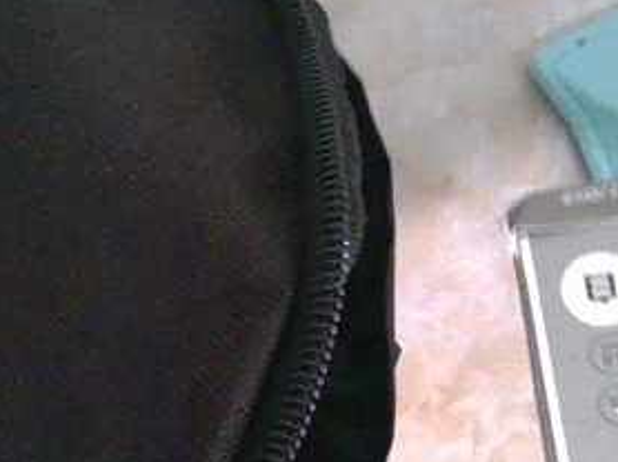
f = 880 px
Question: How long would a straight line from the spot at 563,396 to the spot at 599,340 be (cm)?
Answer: roughly 1.3 cm

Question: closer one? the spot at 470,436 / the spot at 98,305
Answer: The spot at 98,305 sits closer.

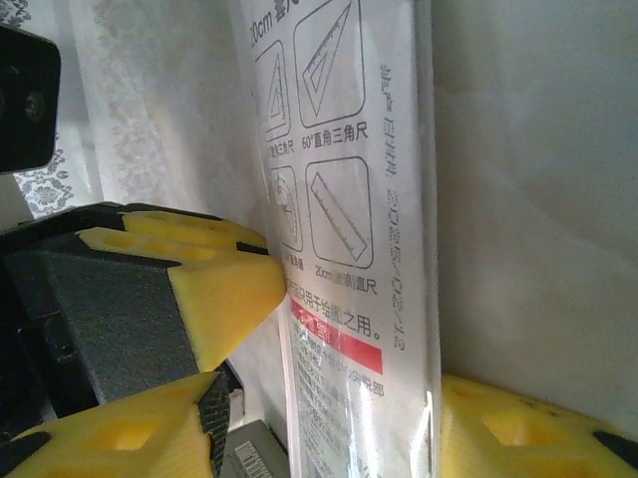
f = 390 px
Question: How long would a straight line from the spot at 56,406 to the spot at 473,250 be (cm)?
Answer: roughly 12.9 cm

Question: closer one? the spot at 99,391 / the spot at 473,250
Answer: The spot at 473,250 sits closer.

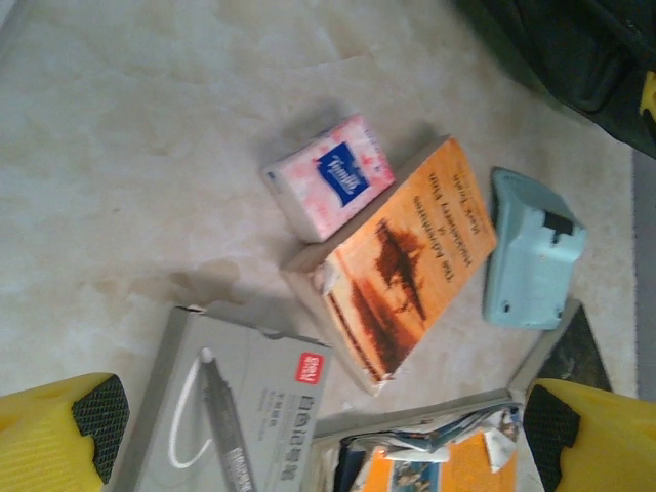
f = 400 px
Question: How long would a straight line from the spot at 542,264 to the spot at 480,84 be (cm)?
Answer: roughly 17.9 cm

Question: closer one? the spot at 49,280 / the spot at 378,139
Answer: The spot at 49,280 sits closer.

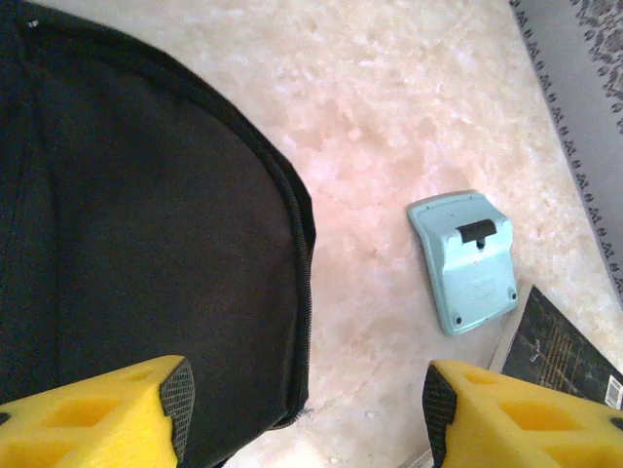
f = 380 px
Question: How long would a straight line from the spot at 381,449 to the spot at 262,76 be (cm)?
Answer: roughly 37.6 cm

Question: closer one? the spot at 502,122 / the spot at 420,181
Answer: The spot at 420,181 sits closer.

